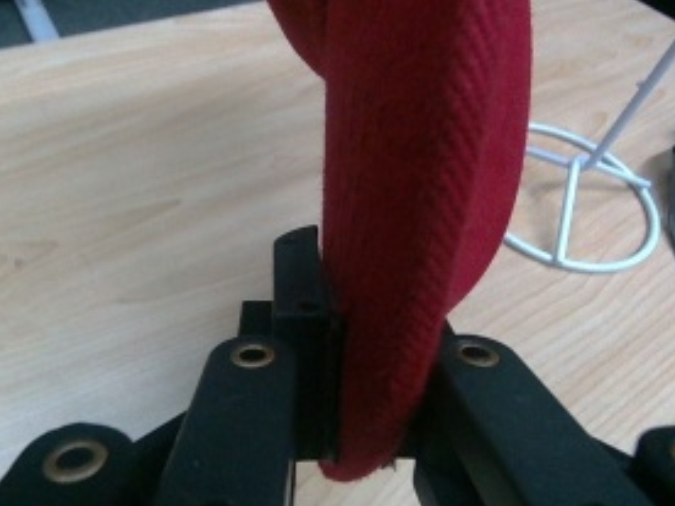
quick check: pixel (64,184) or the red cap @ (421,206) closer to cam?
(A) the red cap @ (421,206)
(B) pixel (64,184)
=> (A) the red cap @ (421,206)
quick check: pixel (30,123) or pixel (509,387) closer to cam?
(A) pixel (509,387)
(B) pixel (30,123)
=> (A) pixel (509,387)
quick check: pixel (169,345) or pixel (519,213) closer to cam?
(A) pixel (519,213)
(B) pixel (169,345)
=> (B) pixel (169,345)
